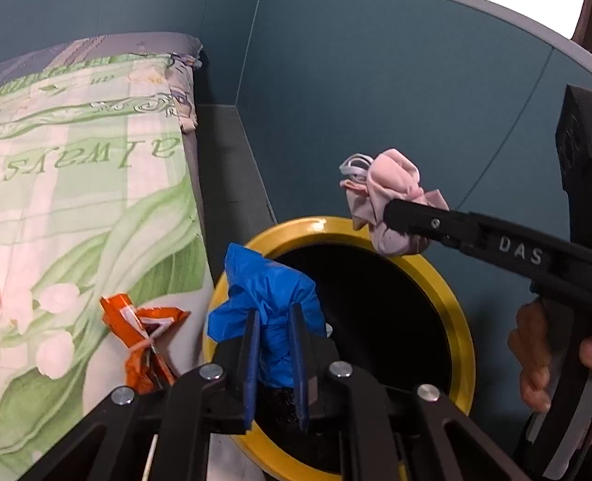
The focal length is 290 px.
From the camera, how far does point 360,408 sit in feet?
0.21

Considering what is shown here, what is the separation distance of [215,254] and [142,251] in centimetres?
60.6

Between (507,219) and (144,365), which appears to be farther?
(507,219)

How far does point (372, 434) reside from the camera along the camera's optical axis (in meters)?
0.06

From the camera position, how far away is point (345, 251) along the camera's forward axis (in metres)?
0.32

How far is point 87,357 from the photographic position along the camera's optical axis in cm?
19.7

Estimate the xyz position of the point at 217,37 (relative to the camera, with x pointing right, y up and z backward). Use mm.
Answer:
(-401, 1114, -1231)

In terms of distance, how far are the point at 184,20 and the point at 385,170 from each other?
156.3 cm

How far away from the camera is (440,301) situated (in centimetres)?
29.2

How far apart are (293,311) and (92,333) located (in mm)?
226

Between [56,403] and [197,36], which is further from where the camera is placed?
[197,36]

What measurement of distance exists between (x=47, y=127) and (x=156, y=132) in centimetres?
25.2

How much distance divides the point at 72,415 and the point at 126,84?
686mm

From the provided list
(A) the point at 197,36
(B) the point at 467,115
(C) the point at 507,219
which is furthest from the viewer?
(A) the point at 197,36

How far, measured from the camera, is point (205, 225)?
3.135 feet

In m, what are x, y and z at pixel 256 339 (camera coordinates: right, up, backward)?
(-0.014, -0.036, -0.099)

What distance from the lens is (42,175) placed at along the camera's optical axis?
30.9 cm

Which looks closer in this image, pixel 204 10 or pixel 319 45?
pixel 319 45

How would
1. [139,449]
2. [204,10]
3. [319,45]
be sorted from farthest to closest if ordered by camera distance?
[204,10]
[319,45]
[139,449]

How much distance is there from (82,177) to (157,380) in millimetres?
322

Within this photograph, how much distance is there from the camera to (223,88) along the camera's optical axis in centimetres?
149.3

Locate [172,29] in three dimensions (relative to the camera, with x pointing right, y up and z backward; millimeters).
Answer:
(-621, 1124, -1100)

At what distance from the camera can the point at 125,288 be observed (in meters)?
0.26
